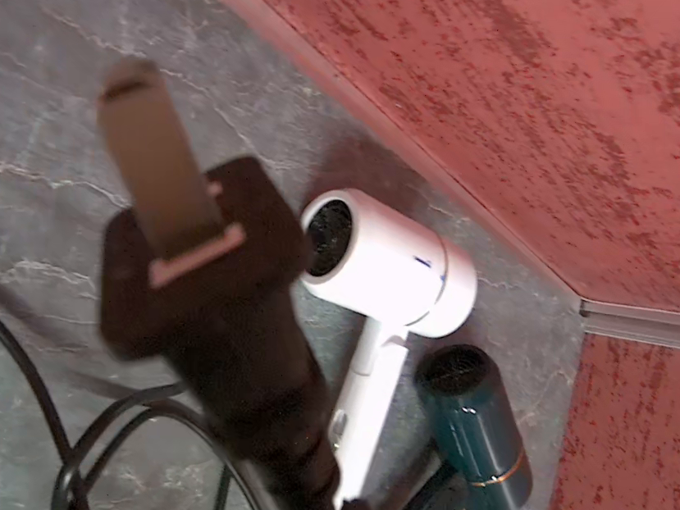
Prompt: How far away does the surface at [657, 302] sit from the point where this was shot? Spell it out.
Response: Sixty-five centimetres

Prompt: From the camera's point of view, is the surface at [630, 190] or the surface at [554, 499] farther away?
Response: The surface at [554, 499]

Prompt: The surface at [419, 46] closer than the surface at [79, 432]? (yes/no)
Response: No

